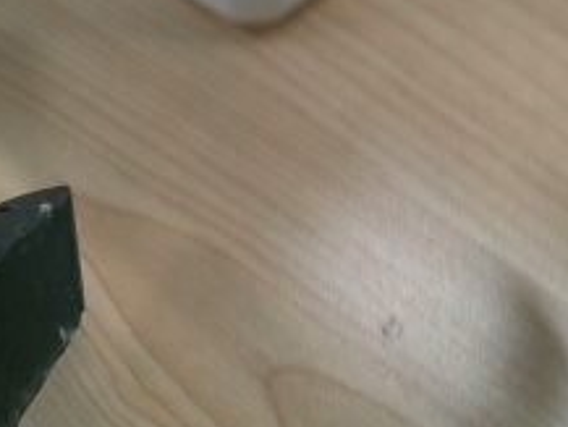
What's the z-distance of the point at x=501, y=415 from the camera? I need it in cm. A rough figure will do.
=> Roughly 11 cm from the viewpoint.
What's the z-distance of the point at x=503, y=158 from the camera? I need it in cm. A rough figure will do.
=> Roughly 12 cm from the viewpoint.
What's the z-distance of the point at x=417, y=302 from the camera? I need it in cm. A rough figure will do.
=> Roughly 11 cm from the viewpoint.
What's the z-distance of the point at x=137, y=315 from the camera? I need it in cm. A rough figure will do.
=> Roughly 11 cm from the viewpoint.
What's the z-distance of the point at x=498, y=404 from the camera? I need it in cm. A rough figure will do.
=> Roughly 11 cm from the viewpoint.
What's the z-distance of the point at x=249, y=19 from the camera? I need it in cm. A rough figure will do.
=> Roughly 13 cm from the viewpoint.
